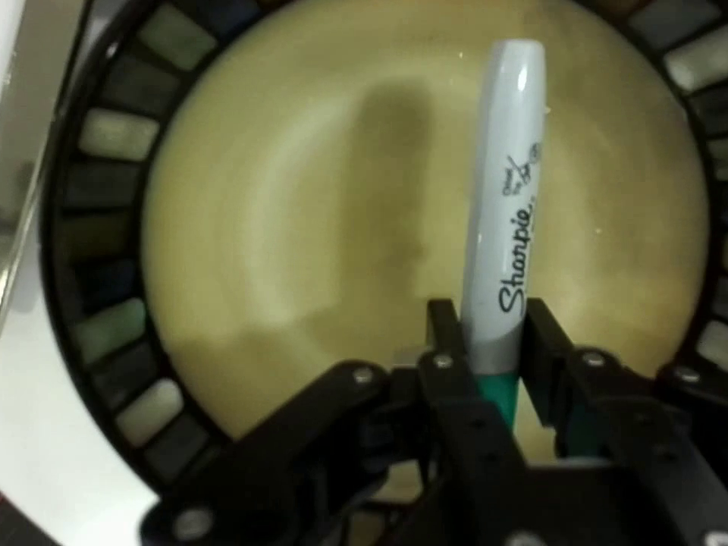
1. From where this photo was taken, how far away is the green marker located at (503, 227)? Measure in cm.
14.2 centimeters
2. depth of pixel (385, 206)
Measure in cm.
17.7 centimeters
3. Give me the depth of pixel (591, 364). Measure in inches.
4.8 inches
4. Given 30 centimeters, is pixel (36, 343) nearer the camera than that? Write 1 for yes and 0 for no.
1
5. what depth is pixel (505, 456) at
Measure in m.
0.088 meters
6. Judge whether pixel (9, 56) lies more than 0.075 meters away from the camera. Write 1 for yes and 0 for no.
1
